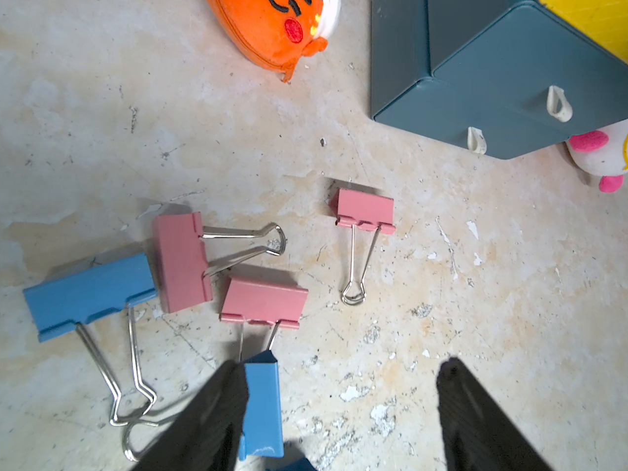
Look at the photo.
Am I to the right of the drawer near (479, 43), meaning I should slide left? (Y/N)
N.

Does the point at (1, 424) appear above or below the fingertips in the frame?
Below.

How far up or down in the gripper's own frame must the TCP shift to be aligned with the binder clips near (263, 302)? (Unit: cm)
Down: 6.6 centimetres.

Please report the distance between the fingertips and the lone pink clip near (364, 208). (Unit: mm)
Around 162 millimetres.

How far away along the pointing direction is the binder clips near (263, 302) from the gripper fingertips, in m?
Around 0.092 metres.

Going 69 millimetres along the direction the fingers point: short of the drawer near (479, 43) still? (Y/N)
Y.

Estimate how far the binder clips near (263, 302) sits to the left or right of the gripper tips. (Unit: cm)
Left: 5.4 centimetres.

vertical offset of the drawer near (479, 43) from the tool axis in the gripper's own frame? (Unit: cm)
Up: 7.0 centimetres.

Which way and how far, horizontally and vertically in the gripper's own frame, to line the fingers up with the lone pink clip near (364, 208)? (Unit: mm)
Right: 11 millimetres, then down: 40 millimetres.

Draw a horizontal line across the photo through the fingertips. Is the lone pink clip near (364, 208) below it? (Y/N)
N.

